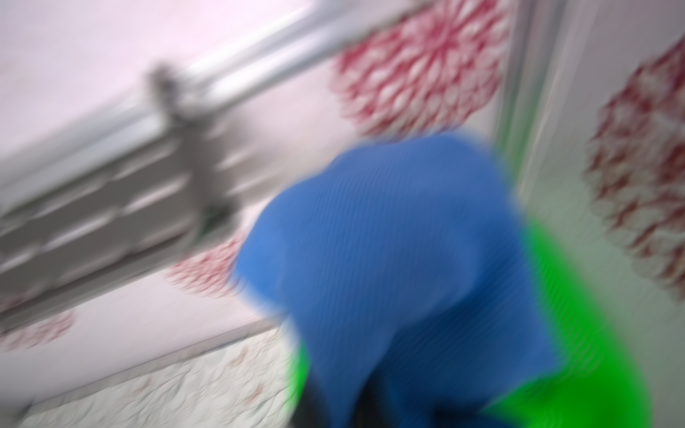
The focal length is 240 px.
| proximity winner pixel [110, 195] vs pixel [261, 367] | pixel [110, 195] |
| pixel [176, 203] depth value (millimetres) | 205 |
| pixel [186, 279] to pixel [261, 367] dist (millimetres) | 210 |
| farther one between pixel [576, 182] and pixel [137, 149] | pixel [576, 182] |
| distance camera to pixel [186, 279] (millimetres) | 414 |
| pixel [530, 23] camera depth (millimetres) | 221 |
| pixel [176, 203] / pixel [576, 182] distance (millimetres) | 407 |
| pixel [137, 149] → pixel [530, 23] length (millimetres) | 370 |
